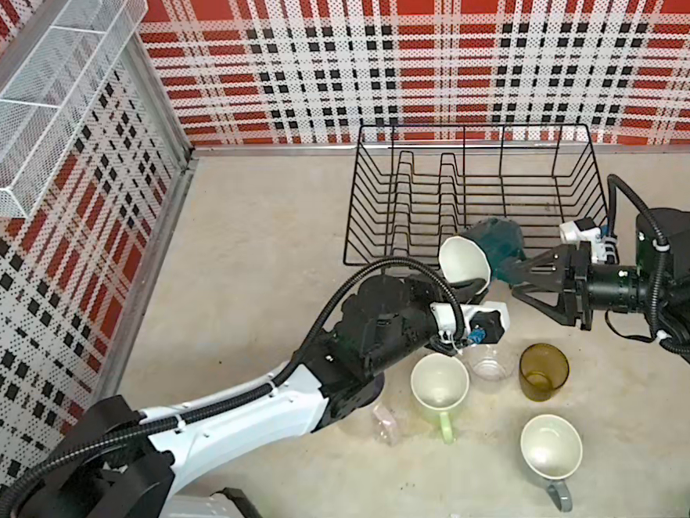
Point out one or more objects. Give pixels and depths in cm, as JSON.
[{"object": "white grey-handled mug", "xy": [551, 447], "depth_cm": 85.1}, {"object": "amber glass cup", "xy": [544, 369], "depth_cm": 90.1}]
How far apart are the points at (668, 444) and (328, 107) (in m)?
0.879
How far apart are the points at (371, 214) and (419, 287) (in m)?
0.379
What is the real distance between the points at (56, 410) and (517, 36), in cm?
98.5
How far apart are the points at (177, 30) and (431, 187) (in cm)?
55.0
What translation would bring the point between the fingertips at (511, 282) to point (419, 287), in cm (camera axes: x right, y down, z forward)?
-11.9, 0.3, -2.9
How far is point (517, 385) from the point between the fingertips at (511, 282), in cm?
22.8
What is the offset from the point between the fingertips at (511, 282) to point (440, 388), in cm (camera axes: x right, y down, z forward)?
-9.1, 18.3, 13.7
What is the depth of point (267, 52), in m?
1.100
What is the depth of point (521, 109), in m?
1.235
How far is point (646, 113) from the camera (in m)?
1.231
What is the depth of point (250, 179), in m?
1.197
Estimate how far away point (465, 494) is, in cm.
80.4
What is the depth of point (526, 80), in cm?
117.4
